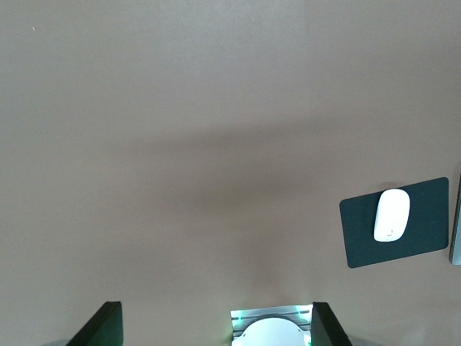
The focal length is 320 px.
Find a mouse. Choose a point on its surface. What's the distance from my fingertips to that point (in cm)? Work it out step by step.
Where the fingertips would meet: pixel (217, 309), depth: about 16.4 cm
Mouse: pixel (394, 203), depth: about 58.9 cm
Forward = object depth - fingertip depth = 58.9 - 16.4 = 42.5 cm
Right of the fingertips: about 30.0 cm
Down from the fingertips: about -3.5 cm
Total distance = sqrt(forward^2 + right^2 + down^2) = sqrt(42.5^2 + 30.0^2 + (-3.5)^2) = 52.1 cm
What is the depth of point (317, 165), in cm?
57.8
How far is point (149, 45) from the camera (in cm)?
50.0
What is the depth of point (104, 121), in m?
0.544
